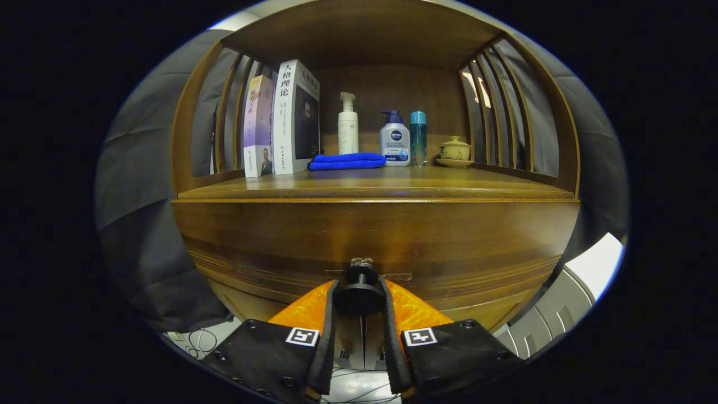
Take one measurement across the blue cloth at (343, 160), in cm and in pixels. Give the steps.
Actual span ≈ 13.7 cm
Edges: (309, 162), (385, 159)
Span in pixels = √((385 − 309)² + (162 − 159)²) = 76 px
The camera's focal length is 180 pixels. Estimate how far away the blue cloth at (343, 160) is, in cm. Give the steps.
Depth = focal length × actual span ÷ span in pixels = 180 × 13.7 ÷ 76 = 32.4 cm
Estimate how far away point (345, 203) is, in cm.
13.4
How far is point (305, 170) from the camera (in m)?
0.337
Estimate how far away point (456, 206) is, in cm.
12.7
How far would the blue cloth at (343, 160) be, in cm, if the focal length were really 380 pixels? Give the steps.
Depth = focal length × actual span ÷ span in pixels = 380 × 13.7 ÷ 76 = 68.5 cm
